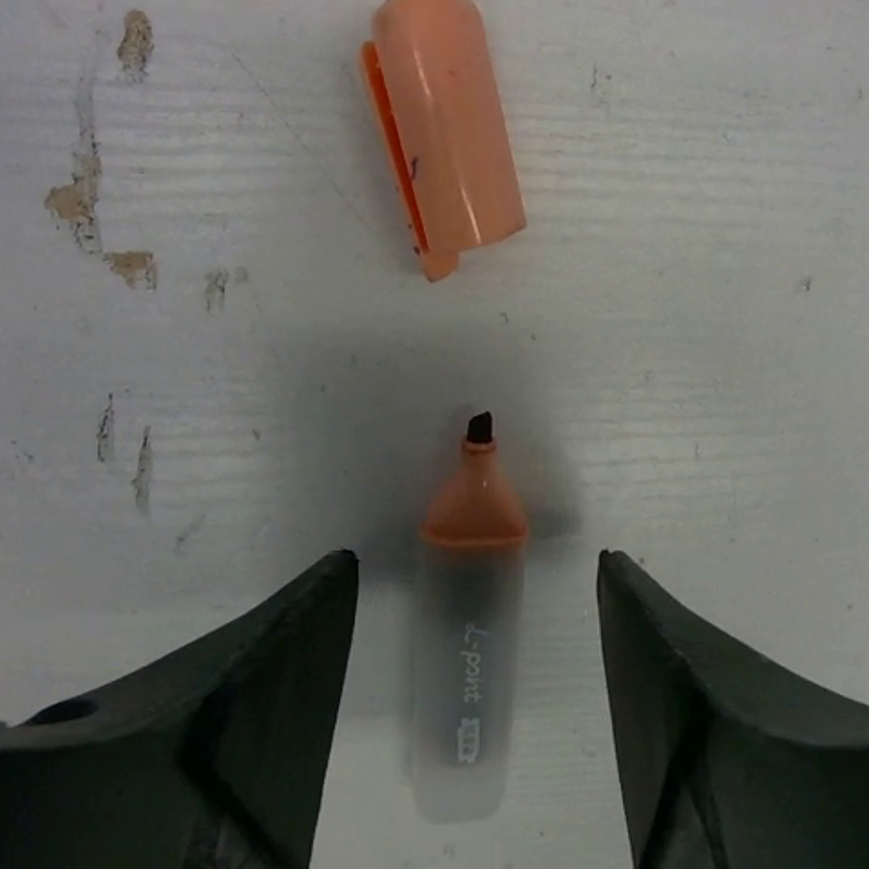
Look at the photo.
Q1. Looking at this photo, what's the depth of the orange cap at [428, 67]?
a) 11cm
b) 5cm
A1. a

